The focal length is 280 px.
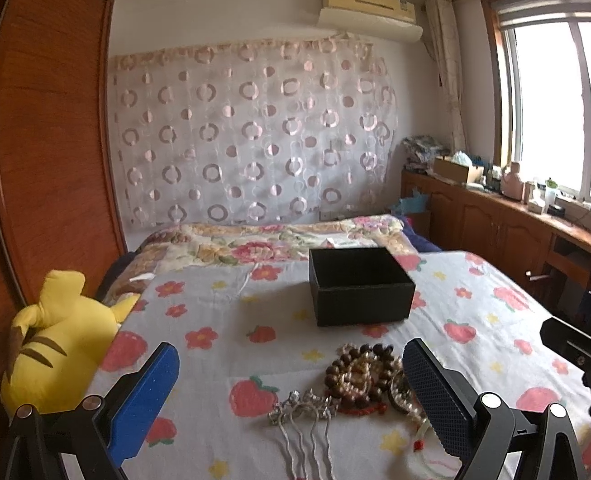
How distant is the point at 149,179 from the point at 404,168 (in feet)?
6.84

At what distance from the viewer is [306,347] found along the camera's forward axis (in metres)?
0.30

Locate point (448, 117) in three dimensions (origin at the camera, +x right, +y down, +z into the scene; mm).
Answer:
(1253, -1038, 1887)

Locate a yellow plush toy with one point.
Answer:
(52, 342)

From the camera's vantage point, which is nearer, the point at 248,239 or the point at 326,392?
the point at 326,392

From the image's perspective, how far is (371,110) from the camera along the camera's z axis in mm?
2011

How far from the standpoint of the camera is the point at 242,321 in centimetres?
35.1

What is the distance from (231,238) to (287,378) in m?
1.14

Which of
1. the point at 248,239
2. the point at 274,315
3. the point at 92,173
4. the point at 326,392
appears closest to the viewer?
the point at 326,392

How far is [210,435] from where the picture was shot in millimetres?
190

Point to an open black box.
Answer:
[360,285]

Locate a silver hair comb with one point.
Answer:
(308, 432)

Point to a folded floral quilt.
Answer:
(269, 240)

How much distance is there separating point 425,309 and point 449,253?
0.24 meters

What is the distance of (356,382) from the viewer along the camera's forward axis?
0.807 feet

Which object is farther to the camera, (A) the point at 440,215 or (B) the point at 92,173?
(A) the point at 440,215

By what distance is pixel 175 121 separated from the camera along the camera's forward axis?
5.929ft

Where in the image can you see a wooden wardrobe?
[43, 138]

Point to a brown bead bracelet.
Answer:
(360, 371)

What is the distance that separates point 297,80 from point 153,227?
5.260 ft

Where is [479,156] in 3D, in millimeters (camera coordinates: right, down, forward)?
(1428, -685, 1756)

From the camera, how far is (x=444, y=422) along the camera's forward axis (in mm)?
64

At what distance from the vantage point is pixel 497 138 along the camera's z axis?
1.54m
